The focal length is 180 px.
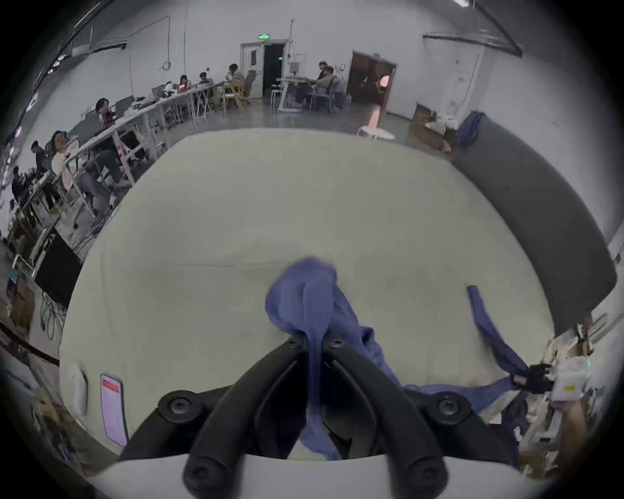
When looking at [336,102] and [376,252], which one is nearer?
[376,252]

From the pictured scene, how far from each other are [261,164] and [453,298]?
0.782 m

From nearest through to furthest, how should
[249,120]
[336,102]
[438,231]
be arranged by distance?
[438,231] → [249,120] → [336,102]

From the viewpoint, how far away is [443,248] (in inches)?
19.53

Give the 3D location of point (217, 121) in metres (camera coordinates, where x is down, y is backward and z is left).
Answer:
(-2.547, -2.755, 1.875)

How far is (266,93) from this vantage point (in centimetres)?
455.7

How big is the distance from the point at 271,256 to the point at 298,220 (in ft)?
0.434

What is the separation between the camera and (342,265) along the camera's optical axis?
41.4 centimetres

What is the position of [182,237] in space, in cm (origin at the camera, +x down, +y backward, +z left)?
(-3.3, -40.7, 34.1)

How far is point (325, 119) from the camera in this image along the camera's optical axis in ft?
10.571

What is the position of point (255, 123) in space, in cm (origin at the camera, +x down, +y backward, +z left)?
(-219.0, -261.5, 98.5)

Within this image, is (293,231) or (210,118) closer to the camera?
(293,231)

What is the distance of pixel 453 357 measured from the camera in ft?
0.964

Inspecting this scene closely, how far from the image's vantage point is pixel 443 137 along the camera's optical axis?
10.481 feet

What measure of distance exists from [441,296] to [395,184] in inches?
19.38

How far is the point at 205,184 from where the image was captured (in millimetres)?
556

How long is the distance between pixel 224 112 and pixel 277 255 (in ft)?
15.210

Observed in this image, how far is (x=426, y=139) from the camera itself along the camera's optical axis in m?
3.417

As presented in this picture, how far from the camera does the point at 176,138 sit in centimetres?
216.4

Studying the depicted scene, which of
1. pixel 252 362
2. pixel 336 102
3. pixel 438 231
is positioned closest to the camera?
pixel 252 362

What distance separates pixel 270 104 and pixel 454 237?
16.300 ft

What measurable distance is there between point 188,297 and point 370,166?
82.7 centimetres
